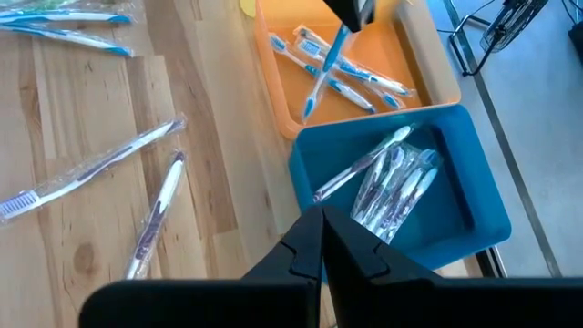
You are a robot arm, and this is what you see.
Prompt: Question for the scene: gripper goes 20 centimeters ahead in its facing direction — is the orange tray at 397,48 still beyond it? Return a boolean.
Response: true

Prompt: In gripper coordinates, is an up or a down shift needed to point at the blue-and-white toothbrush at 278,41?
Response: up

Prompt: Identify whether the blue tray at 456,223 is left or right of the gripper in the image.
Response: right

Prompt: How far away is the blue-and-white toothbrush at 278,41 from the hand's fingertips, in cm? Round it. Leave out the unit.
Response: 34

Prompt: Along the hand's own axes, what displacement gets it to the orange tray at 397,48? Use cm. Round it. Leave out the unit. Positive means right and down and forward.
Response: 15, -6, 41

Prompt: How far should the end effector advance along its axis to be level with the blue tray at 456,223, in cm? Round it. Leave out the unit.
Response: 27

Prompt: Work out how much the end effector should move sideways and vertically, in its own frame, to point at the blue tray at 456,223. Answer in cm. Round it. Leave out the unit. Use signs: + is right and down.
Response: 22, 17

